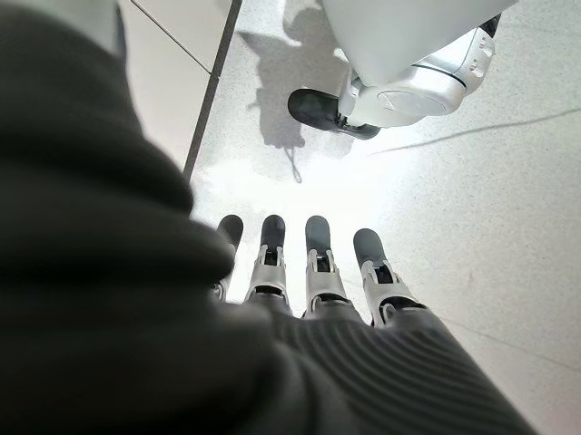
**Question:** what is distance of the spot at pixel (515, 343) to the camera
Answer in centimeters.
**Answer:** 52.7 cm.

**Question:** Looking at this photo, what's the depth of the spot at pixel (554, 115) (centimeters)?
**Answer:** 46.4 cm.

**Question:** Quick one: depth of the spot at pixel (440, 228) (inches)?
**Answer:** 20.3 in.

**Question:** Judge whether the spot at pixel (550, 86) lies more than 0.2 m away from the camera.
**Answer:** Yes.

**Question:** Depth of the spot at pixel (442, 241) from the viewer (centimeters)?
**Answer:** 51.8 cm.

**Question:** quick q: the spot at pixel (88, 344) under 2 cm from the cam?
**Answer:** No.

